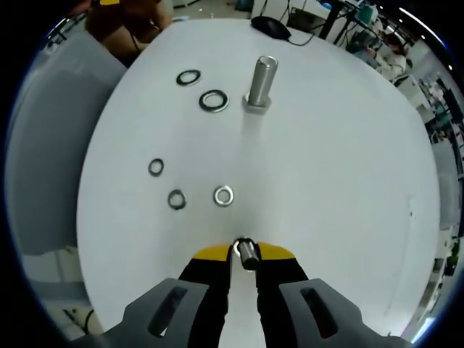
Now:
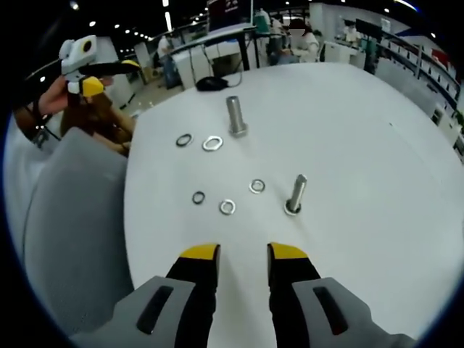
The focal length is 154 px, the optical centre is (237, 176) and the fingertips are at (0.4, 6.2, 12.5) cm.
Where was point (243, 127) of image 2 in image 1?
[262, 103]
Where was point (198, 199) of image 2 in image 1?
[155, 169]
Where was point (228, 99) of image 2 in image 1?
[263, 61]
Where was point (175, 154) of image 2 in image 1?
[169, 90]
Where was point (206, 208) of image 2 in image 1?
[159, 187]
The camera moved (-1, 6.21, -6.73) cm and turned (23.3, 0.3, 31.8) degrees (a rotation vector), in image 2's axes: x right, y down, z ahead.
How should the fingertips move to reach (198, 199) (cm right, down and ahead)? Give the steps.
Match in image 1: (155, 169)
Lens distortion: small
Corrected for the turn = (155, 169) rotated by (-23.3, -0.3, -31.8) degrees = (171, 284)
Shift in y = 284 - 199 = 85 px
Pixels from centre = 284 - 176 = 108 px
Depth = (focal length * move down - pixels from centre * move ahead) / shift = (154 * 6.21 - 108 * (-6.73)) / 85 = (956.34 - (-726.84)) / 85 = 1683.18 / 85 = 19.8 cm
Right of the camera ~ -5.2 cm
Down from the camera ~ 3.0 cm
From the fingertips = (right, down, depth) - fingertips = (-5.2, 3.0, 19.8) - (0.4, 6.2, 12.5) = (-5.6, -3.2, 7.3) cm
Between the fingers? no
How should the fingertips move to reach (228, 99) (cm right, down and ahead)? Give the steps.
Match in image 1: (263, 61)
Lens distortion: too large to triangulate
Depth ~ 20.3 cm
Right of the camera ~ -1.3 cm
Down from the camera ~ -11.2 cm
From the fingertips = (right, down, depth) - fingertips = (-1.3, -11.2, 20.3) - (0.4, 6.2, 12.5) = (-1.7, -17.4, 7.8) cm
Between the fingers? no
